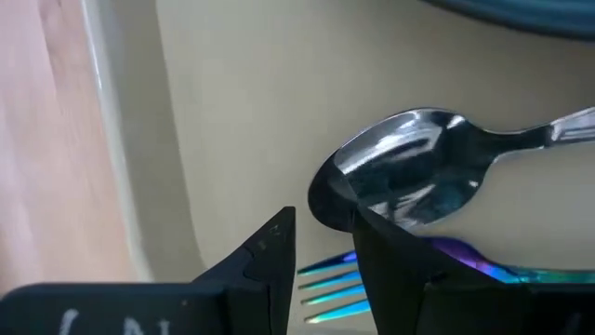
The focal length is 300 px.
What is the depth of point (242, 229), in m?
0.140
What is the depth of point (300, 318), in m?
0.135
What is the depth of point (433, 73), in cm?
10.5
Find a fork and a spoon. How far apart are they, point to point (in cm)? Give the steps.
Fork: at (511, 274), depth ≈ 10.6 cm
Spoon: at (407, 168), depth ≈ 11.2 cm
Offset in the image plane ≈ 5.2 cm
Depth offset = 11.2 - 10.6 = 0.6 cm
Distance = √(offset in the image plane² + depth offset²) = √(5.2² + 0.6²) = 5.2 cm
